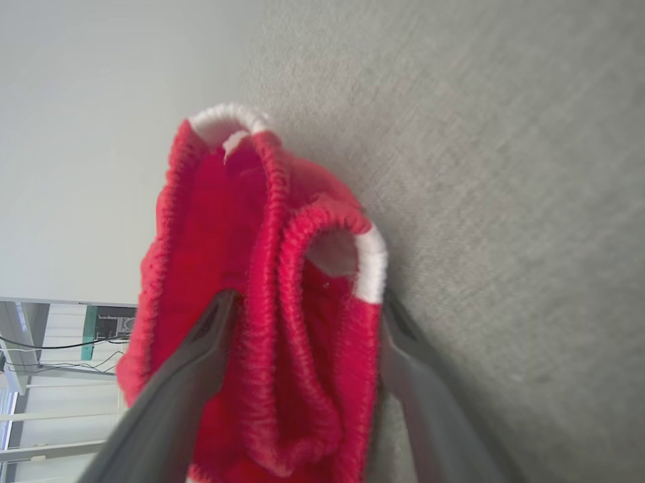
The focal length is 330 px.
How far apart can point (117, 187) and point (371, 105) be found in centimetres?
72.7

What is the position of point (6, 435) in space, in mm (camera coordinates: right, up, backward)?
(-1518, -941, -1415)

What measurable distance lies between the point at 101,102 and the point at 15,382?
3.921ft

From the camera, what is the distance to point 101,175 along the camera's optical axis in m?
0.63

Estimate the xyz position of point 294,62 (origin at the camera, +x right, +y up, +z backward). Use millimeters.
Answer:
(-12, 77, -140)

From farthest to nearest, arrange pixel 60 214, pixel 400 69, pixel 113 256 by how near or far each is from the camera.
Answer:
pixel 113 256 → pixel 60 214 → pixel 400 69

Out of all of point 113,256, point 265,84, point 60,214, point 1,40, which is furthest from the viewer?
point 113,256

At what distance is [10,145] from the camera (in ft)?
1.74

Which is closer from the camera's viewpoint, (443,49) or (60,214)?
(443,49)

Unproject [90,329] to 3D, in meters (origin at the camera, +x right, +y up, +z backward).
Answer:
(-0.869, -0.329, -1.164)

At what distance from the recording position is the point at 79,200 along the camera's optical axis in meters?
0.66

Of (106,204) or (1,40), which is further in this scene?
(106,204)

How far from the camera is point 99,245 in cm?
77.2

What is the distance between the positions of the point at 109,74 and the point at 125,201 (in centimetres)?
28.7

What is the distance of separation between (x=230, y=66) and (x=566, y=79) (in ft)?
1.91

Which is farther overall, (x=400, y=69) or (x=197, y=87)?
(x=197, y=87)

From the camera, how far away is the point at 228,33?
1.616 ft

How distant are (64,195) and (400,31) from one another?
0.79 m

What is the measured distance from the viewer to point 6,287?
0.77m

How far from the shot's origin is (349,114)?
0.10 metres

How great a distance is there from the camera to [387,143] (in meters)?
0.09

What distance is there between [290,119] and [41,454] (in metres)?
2.20

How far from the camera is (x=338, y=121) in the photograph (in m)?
0.10
